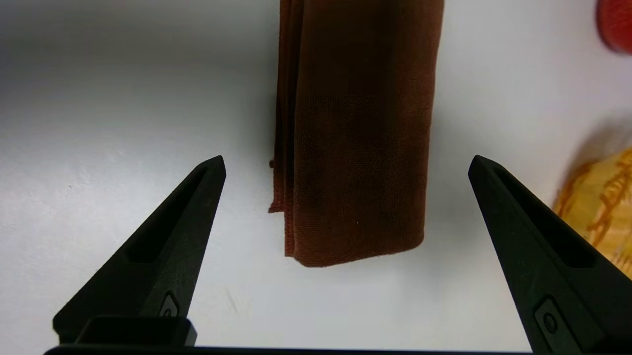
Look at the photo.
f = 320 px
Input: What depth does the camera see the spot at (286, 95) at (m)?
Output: approx. 0.186 m
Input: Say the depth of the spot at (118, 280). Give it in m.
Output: approx. 0.068 m
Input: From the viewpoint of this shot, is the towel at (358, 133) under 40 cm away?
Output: yes
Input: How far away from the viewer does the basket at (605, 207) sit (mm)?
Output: approx. 250 mm
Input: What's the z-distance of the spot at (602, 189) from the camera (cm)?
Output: approx. 25.1 cm
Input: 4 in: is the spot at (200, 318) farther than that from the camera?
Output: yes
